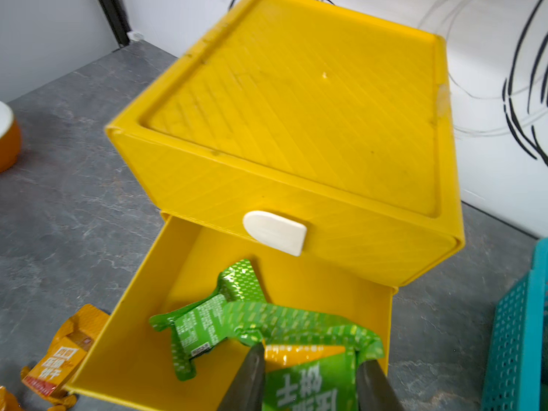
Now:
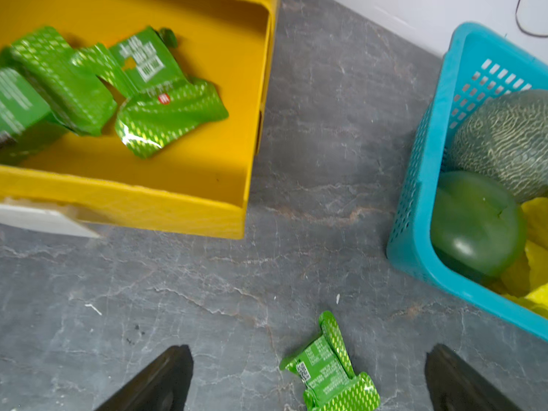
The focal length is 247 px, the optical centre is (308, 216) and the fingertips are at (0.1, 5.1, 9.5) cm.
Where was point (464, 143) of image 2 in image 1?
out of view
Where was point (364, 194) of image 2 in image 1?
[445, 376]
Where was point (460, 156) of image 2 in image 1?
out of view
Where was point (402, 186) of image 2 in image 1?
[486, 373]
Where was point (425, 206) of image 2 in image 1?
out of view
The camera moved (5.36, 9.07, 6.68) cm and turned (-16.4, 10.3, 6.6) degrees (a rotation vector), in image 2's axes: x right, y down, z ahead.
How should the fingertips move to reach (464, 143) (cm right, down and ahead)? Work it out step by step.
In image 1: out of view, so can't triangulate
Depth ≈ 26.0 cm
Right of the camera ≈ 16.5 cm
Down from the camera ≈ -7.2 cm
Offset = (right, down, depth) - fingertips = (16.5, -7.2, 26.0) - (0.1, 5.1, 9.5) = (16.4, -12.3, 16.5) cm
If I closed now, would that point be between the fingertips? no
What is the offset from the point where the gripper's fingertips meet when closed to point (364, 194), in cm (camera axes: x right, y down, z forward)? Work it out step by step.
In image 1: (445, 376)
Lens distortion: small, but non-square pixels can throw off triangulation
Depth ≈ 28.8 cm
Right of the camera ≈ 6.5 cm
Down from the camera ≈ -2.4 cm
Offset = (right, down, depth) - fingertips = (6.5, -2.4, 28.8) - (0.1, 5.1, 9.5) = (6.4, -7.5, 19.3) cm
If I closed now, would that point be between the fingertips? no
